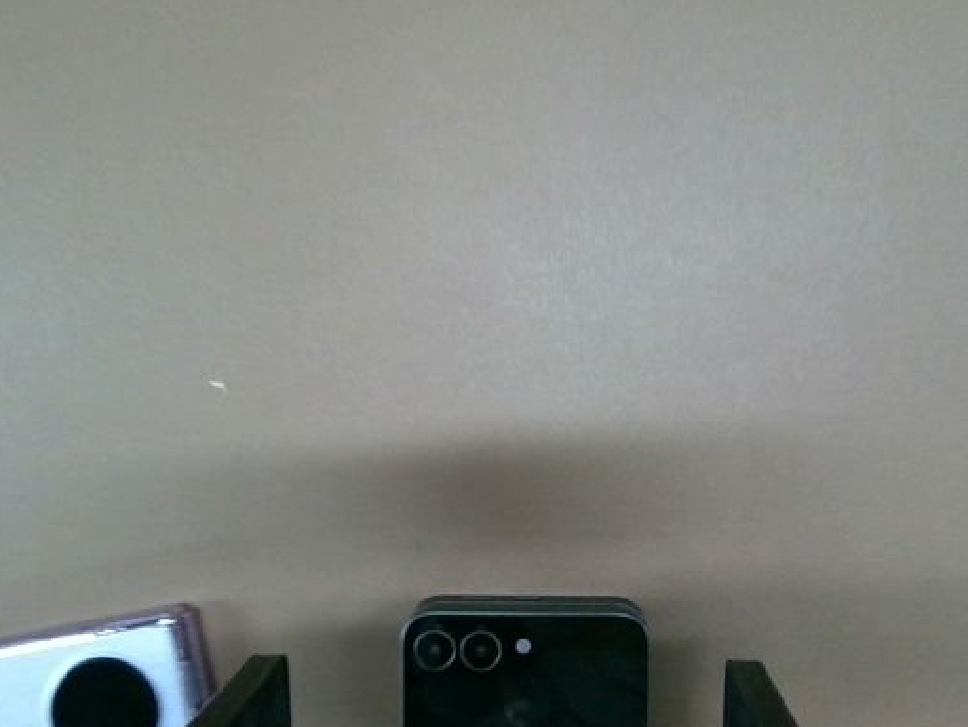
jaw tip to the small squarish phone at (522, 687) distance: 52 mm
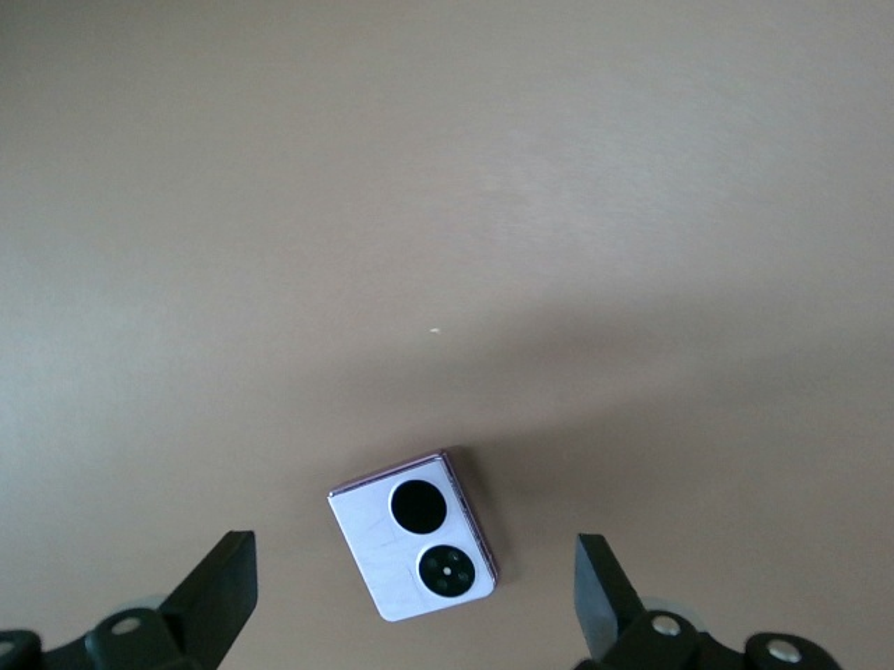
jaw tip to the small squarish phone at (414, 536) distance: 146 mm
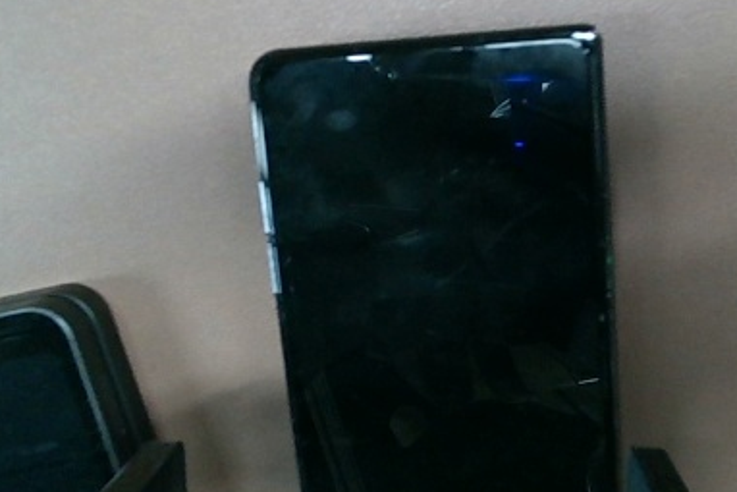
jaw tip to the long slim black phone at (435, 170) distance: 67 mm
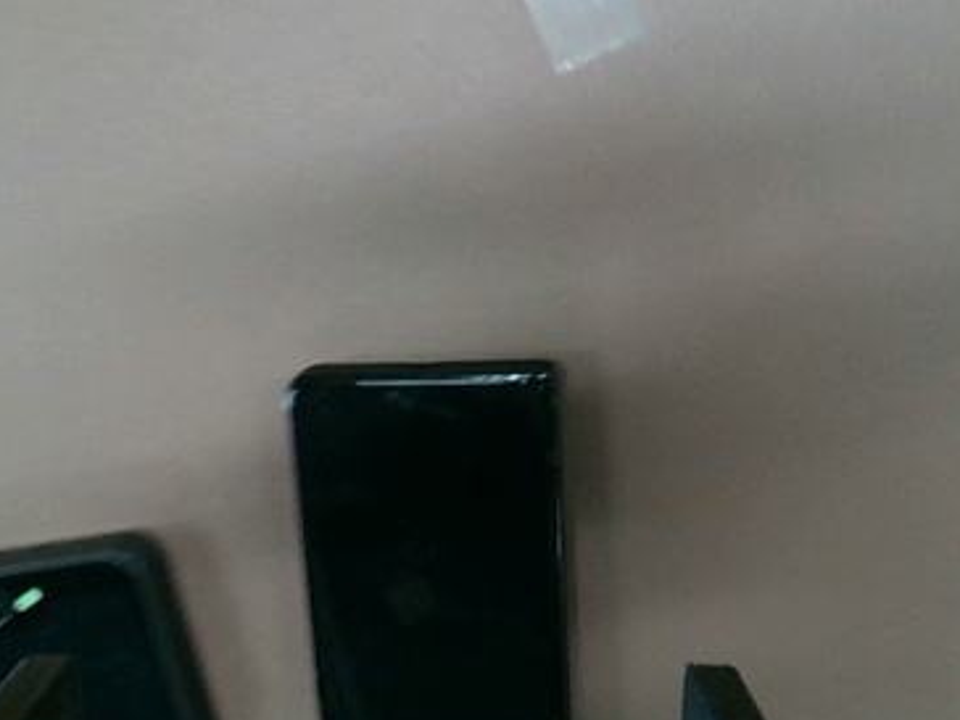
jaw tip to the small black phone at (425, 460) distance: 101 mm
